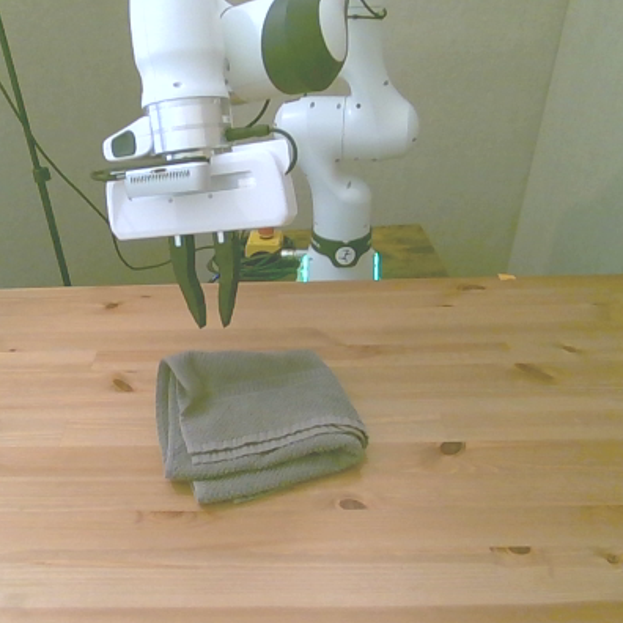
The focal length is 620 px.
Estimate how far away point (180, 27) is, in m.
0.55
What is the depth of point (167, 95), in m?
0.57
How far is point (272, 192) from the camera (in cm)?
58.4
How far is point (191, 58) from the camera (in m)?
0.56
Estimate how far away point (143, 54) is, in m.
0.57
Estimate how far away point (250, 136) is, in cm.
59.2
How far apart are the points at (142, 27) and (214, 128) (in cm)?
10.8
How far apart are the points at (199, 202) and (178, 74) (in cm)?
11.7
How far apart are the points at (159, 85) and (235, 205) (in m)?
0.13
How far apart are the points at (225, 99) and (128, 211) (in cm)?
15.0
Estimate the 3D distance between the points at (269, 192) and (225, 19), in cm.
18.5
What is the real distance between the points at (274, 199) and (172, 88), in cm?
13.6
